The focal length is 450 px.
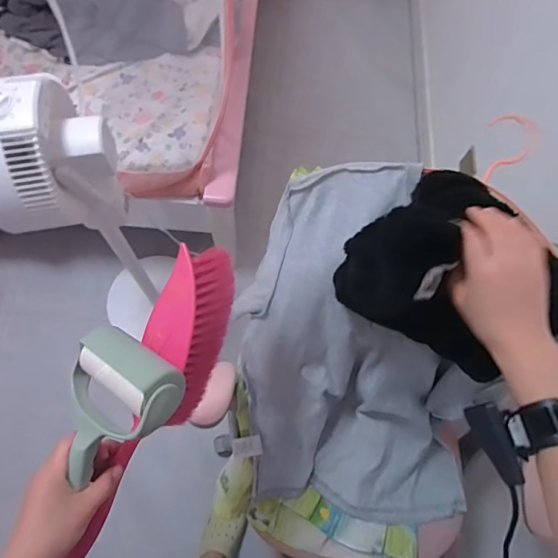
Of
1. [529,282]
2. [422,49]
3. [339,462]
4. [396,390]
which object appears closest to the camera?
[529,282]

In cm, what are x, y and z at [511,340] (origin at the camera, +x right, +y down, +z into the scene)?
(21.0, 5.6, 42.9)

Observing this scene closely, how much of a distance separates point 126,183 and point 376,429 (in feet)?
2.472

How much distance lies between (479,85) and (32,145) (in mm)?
1449

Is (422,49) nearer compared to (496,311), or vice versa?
(496,311)

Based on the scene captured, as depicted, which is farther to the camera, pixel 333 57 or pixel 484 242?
pixel 333 57

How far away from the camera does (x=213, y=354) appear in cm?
49.4

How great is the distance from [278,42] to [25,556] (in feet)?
6.363

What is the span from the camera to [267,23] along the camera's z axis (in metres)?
1.856

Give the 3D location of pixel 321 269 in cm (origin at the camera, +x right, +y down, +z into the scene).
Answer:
(5.1, -1.1, 56.4)

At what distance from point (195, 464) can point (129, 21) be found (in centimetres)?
116.4

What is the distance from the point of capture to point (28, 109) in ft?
2.006

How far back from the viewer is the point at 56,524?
0.394 metres

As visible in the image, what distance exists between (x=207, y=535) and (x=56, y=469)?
93.8 centimetres

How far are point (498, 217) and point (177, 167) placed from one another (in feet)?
2.460

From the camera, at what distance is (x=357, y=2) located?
1.940m

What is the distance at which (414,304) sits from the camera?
1.727 ft

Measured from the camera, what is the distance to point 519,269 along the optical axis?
0.437m

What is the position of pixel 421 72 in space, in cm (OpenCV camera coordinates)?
(54.2, -78.9, 177.2)

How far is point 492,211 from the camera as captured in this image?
0.485m

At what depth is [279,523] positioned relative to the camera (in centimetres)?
80.1

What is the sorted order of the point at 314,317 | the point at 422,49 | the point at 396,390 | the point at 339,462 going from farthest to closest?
the point at 422,49, the point at 339,462, the point at 396,390, the point at 314,317

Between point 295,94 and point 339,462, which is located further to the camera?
point 295,94
